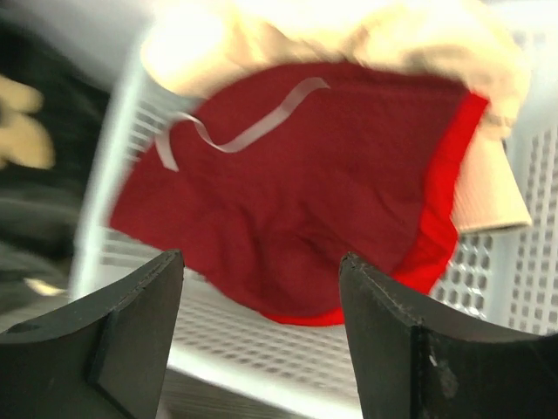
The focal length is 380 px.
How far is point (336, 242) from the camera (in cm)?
30.8
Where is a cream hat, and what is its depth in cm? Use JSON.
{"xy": [435, 37], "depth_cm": 22.0}
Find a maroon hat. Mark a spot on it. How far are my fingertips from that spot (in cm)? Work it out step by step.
Where the fingertips would meet: at (258, 260), depth ≈ 14.9 cm
Maroon hat: at (276, 185), depth ≈ 31.7 cm
Forward = object depth − fingertip depth = 31.7 − 14.9 = 16.8 cm
Right of the fingertips ≈ 1.2 cm
Down from the fingertips ≈ -4.2 cm
Distance = √(forward² + right² + down²) = √(16.8² + 1.2² + (-4.2)²) = 17.4 cm
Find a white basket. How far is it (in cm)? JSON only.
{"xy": [548, 277], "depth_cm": 23.9}
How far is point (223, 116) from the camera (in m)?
0.325
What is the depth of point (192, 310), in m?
0.319
